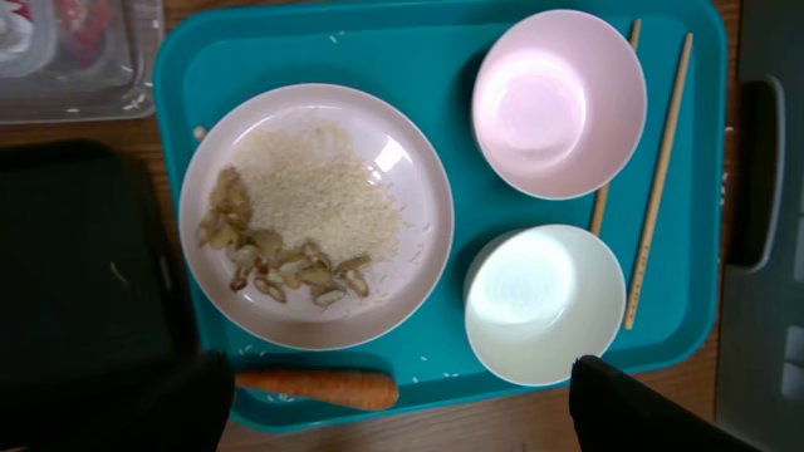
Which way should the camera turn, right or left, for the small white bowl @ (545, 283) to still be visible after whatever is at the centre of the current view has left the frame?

right

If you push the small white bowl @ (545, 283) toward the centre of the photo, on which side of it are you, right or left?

right

